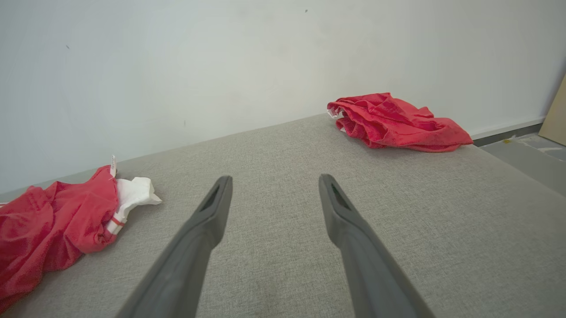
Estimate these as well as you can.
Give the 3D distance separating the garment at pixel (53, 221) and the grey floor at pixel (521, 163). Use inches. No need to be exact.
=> 47 inches
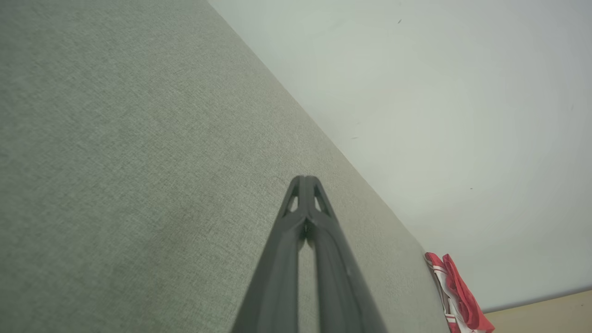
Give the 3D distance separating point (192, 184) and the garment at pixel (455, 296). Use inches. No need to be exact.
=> 26 inches
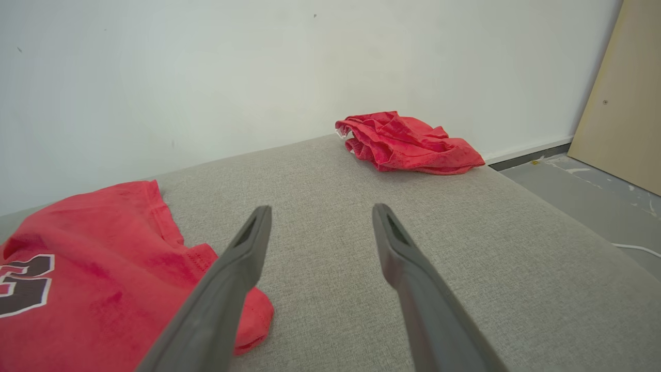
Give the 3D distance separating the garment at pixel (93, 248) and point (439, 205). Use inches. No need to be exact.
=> 13 inches
